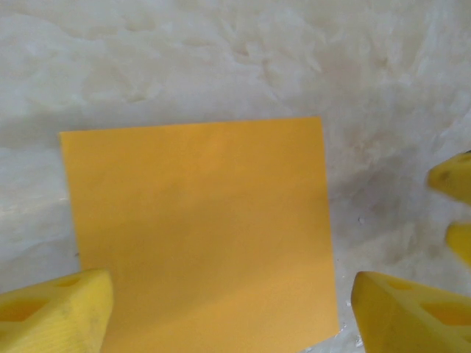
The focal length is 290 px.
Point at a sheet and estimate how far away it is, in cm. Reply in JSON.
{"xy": [199, 229], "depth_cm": 20.6}
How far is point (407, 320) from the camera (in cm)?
6.7
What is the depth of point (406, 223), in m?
0.297
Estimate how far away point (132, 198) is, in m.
0.186
